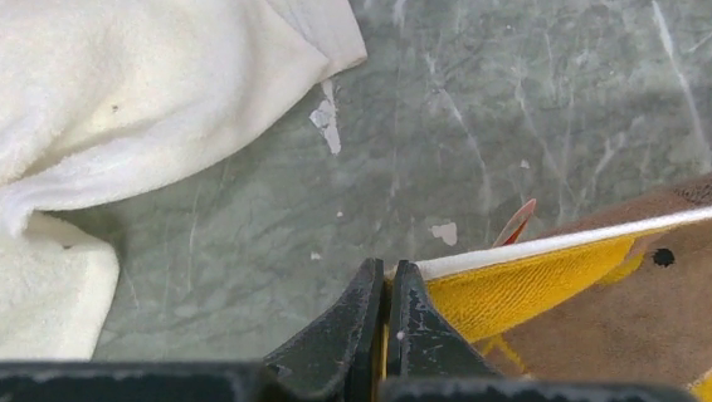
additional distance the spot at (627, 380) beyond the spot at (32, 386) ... 0.21 m
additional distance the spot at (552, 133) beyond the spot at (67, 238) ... 0.04 m
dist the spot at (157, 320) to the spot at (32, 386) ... 0.23 m
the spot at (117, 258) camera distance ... 0.26 m
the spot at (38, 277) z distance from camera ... 0.24 m
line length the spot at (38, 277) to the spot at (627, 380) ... 0.27 m
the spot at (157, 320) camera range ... 0.25 m
